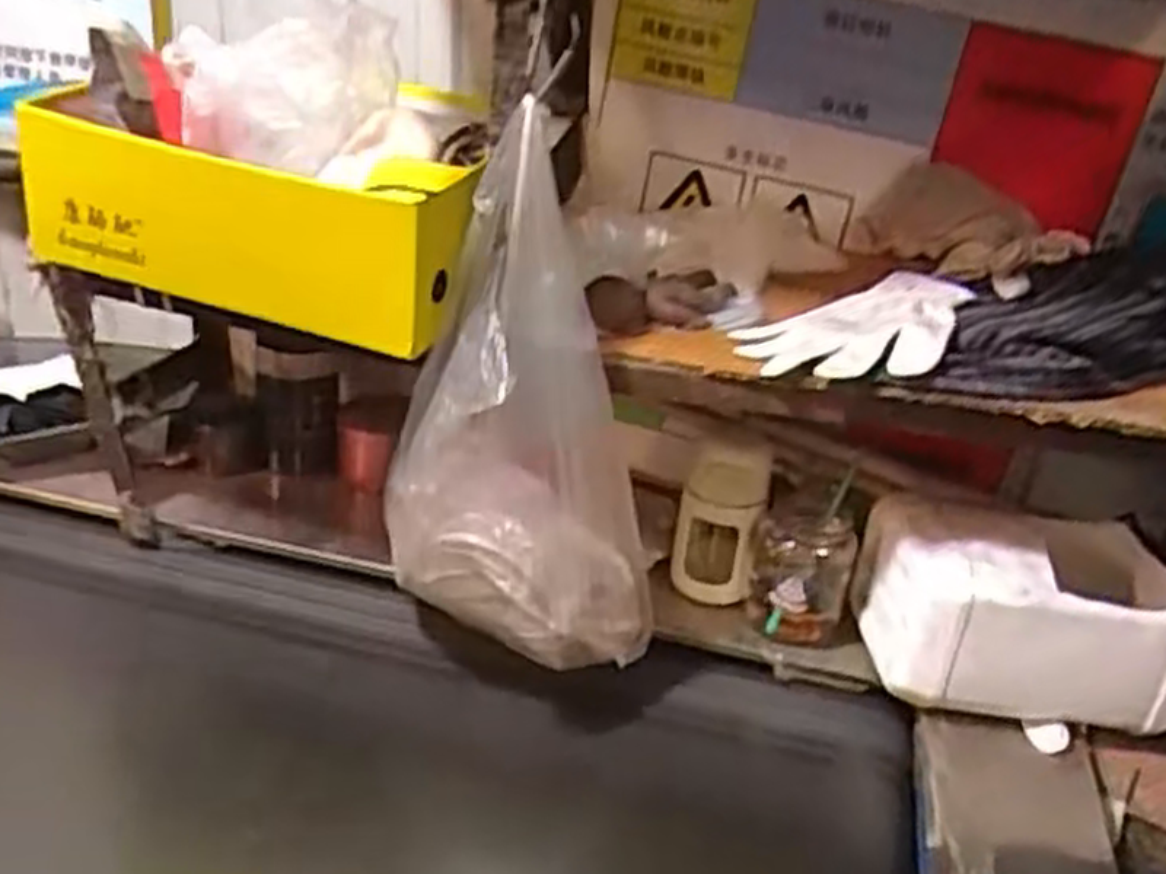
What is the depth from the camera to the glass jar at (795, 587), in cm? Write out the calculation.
Opposite edges: (813, 510), (813, 646)
Physical size across the view ≈ 11.9 cm
Size in pixels = 646 − 510 = 136 px
Focal length ≈ 1150 px
Distance = focal length × physical size / size in pixels = 1150 × 11.9 / 136 = 100.6 cm
